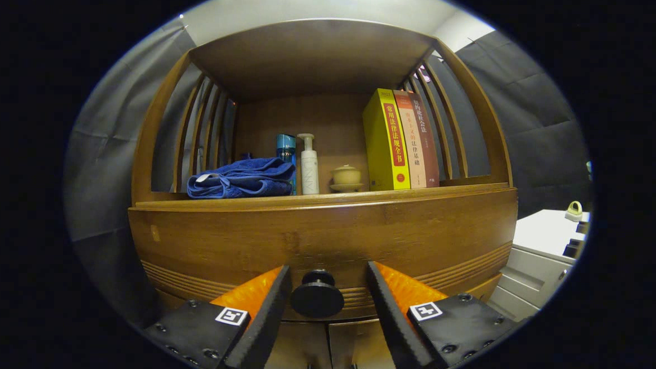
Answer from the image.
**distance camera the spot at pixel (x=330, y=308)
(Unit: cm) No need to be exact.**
10cm

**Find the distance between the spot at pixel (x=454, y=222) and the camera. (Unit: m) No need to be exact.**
0.15m

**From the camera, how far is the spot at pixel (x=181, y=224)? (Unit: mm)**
142mm

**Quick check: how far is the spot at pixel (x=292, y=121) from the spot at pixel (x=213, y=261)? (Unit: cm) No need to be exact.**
50cm

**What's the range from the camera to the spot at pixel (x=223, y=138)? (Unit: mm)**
464mm

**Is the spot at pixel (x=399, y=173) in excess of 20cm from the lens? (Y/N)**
Y

